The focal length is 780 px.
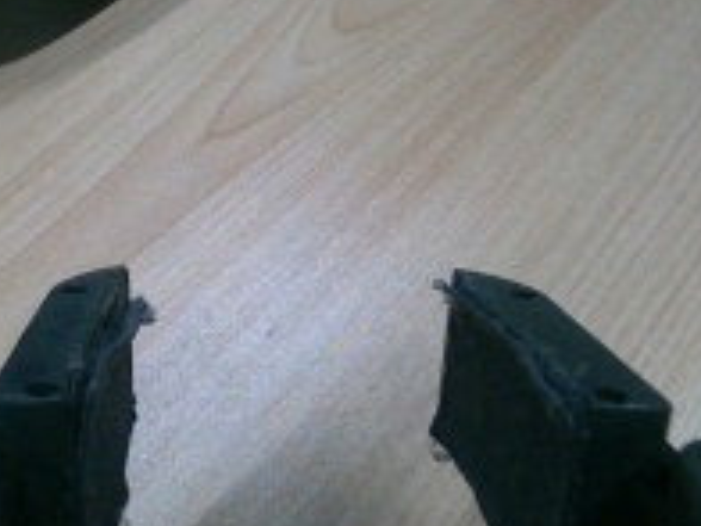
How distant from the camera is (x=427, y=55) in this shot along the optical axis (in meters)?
0.19

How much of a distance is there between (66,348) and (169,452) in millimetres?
55

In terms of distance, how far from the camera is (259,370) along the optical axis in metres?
0.14

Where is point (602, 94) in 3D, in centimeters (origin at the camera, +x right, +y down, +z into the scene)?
(5.4, -3.7, 18.2)

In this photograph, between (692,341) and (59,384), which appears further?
(692,341)

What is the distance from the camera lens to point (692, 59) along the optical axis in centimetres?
19.0

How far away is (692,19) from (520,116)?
2.12 inches

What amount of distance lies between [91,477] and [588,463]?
47 mm

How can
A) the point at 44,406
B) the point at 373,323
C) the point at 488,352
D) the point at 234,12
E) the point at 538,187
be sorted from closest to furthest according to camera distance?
1. the point at 44,406
2. the point at 488,352
3. the point at 373,323
4. the point at 538,187
5. the point at 234,12

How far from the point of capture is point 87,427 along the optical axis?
0.07 meters

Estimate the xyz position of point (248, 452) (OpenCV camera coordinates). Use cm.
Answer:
(-1.7, 3.1, 12.7)

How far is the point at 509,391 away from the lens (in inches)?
3.43

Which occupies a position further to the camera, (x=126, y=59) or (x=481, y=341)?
(x=126, y=59)

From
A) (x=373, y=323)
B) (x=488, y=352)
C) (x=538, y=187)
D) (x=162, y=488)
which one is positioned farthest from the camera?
(x=538, y=187)

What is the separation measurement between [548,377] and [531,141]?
0.10 m

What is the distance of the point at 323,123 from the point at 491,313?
0.09 meters

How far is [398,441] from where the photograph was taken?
13.0cm

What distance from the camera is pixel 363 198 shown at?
0.16 meters

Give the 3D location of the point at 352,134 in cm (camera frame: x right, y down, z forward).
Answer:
(0.0, -2.8, 17.2)

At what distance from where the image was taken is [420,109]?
177mm

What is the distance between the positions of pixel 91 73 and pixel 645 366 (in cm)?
13.5

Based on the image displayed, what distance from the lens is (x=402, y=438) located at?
0.429ft

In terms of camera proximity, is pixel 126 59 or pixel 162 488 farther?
pixel 126 59
